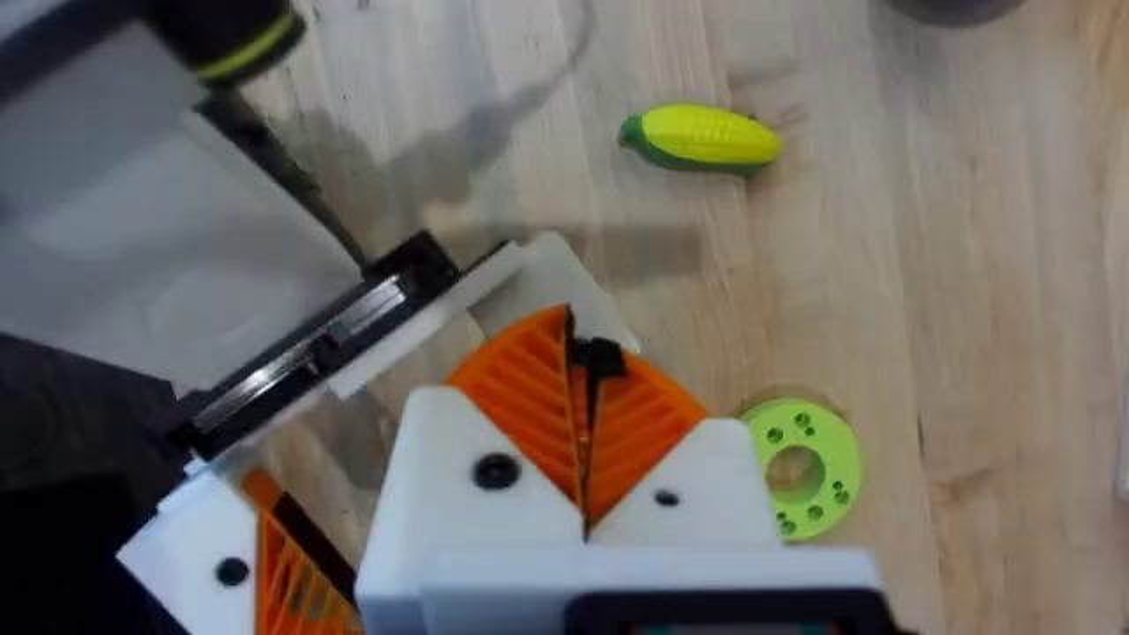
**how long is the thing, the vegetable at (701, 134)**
9.3 cm.

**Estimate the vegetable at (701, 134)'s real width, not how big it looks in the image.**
3.6 cm.

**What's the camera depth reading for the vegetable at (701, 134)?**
35.7 cm.

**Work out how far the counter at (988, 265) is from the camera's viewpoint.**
41.3 cm.

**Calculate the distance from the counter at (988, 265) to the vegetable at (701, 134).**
21.4 cm.

